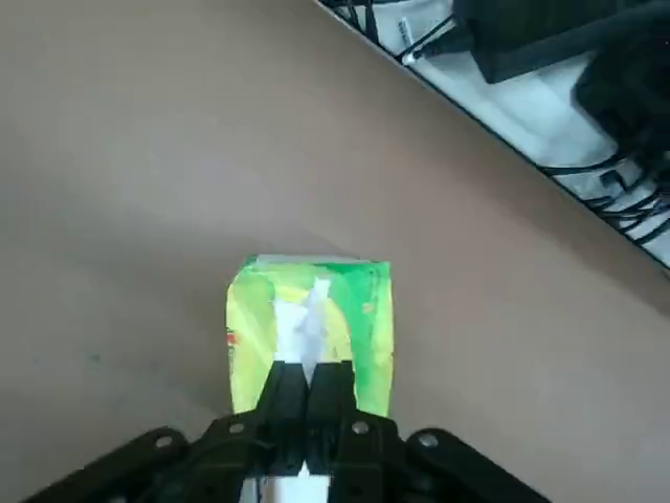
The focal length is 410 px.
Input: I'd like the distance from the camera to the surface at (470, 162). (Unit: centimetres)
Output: 35.0 centimetres or so.
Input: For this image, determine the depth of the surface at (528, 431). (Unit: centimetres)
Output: About 36.4 centimetres from the camera.
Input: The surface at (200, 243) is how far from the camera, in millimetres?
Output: 307 millimetres.
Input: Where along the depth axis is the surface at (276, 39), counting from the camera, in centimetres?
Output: Roughly 31.6 centimetres from the viewpoint.
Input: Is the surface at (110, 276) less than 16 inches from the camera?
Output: yes
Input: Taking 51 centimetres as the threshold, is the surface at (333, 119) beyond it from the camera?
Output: no
